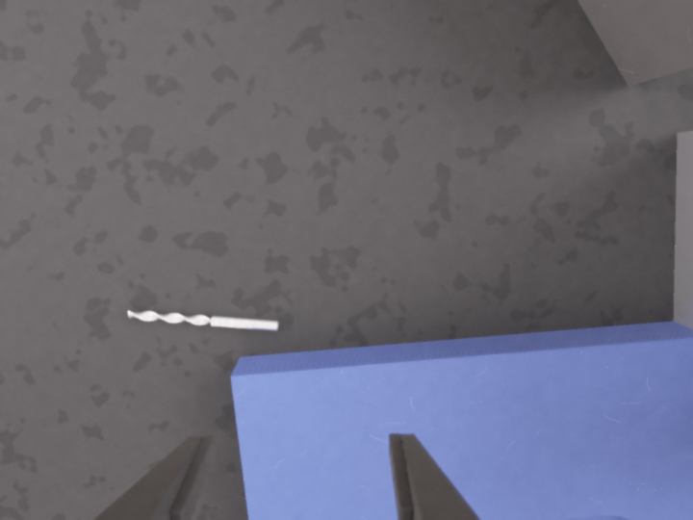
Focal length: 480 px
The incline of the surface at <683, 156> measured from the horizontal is 90 deg.
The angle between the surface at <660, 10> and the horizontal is 90 deg.
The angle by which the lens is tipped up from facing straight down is 10 deg.
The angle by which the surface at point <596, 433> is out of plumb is 90 deg.
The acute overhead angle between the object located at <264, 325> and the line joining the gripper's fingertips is 6 deg.
